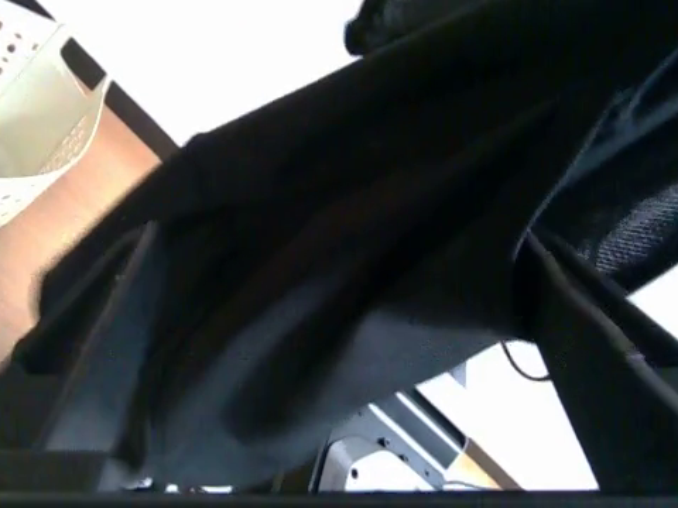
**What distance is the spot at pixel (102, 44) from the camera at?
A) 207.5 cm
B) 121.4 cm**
B)

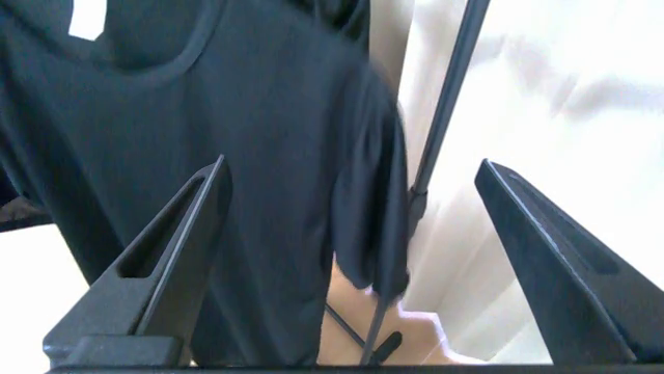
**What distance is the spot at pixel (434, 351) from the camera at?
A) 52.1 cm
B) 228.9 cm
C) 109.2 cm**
C)

